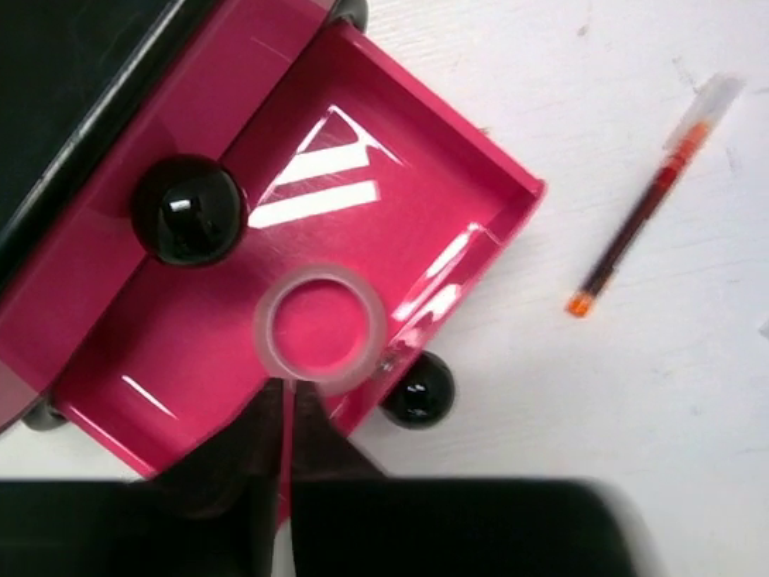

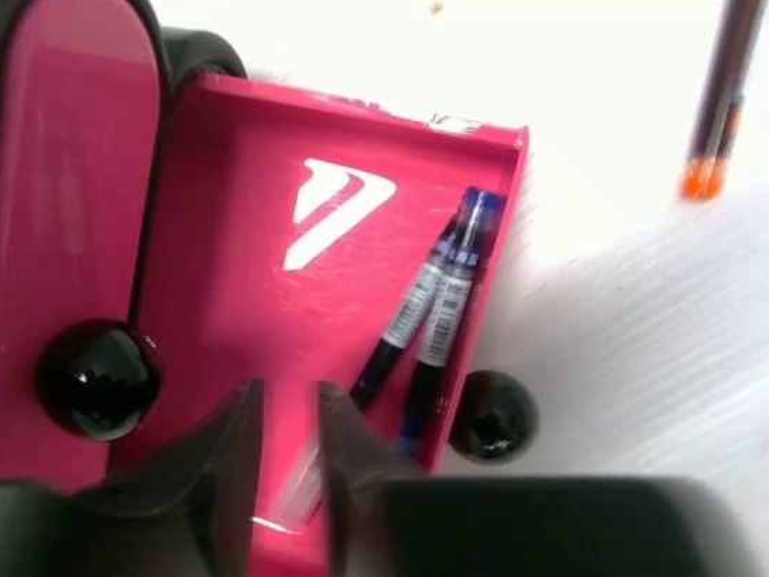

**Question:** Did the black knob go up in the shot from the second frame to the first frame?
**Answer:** yes

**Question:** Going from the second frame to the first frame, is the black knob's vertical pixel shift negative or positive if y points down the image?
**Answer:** negative

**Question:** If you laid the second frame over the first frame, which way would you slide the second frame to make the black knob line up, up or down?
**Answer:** up

